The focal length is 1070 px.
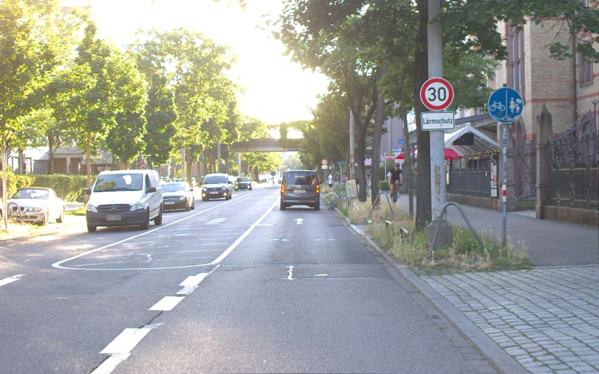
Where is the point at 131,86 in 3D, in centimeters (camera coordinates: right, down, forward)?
(-749, -434, 4831)

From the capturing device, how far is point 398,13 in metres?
19.3

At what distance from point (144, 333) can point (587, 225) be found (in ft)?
52.4

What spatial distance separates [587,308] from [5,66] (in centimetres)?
2504

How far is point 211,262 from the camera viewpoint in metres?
18.6

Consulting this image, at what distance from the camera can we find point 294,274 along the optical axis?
1647cm

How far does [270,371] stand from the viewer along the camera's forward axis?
27.1 ft

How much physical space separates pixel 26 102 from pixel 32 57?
175 cm

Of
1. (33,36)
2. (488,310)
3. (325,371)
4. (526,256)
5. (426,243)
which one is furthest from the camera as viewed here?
(33,36)

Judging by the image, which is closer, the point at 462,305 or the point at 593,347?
the point at 593,347

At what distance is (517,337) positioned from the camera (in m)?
9.78

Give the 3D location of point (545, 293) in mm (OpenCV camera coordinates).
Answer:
(2929, 1300, 12630)

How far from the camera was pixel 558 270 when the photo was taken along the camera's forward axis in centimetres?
1530

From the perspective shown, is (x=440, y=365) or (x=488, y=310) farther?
(x=488, y=310)

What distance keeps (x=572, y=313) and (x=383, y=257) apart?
28.8 ft

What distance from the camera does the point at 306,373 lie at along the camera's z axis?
8.25 metres

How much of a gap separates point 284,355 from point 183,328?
1.90 metres

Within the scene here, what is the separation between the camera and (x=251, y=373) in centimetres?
821

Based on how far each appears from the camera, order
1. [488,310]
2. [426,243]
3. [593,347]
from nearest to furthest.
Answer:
[593,347] < [488,310] < [426,243]

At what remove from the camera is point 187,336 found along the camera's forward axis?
32.9 feet

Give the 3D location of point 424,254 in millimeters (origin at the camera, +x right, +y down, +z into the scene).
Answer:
(2146, 1204, 18072)

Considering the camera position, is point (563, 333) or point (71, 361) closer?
point (71, 361)

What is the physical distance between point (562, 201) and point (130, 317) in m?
19.1
